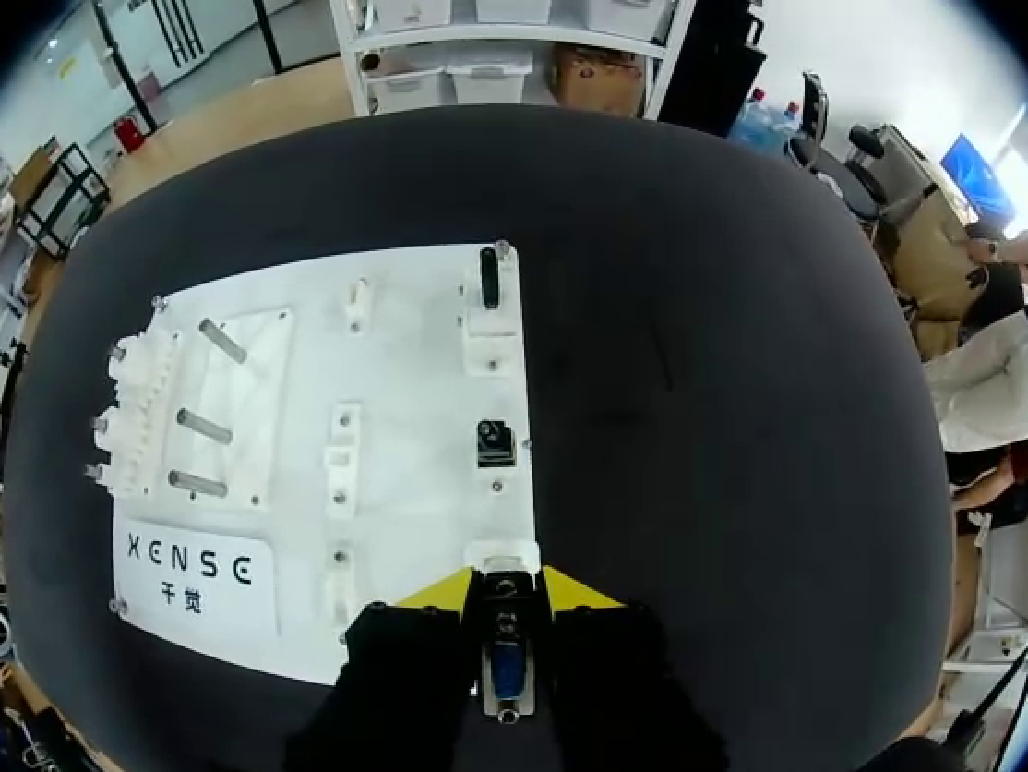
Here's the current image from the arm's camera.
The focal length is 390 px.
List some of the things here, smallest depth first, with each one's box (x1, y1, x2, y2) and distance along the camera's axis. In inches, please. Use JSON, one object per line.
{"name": "metal rod", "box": [175, 408, 233, 445], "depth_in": 6.1}
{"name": "white plastic board", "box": [96, 244, 537, 683], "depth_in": 7.2}

